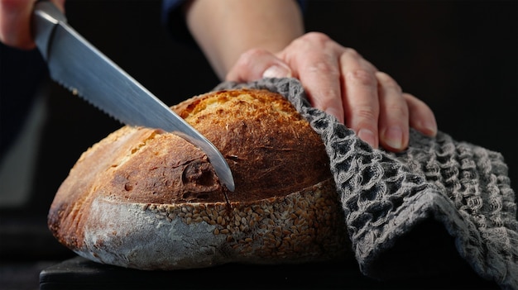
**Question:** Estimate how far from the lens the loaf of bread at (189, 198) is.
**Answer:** ~791 millimeters

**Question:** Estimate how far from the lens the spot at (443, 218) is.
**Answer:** ~727 millimeters

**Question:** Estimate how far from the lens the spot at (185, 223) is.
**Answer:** ~789 millimeters

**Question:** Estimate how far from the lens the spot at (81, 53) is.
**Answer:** ~995 millimeters

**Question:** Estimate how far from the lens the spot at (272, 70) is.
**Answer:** ~964 millimeters

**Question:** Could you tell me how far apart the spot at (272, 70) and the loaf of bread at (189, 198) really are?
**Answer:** ~215 millimeters

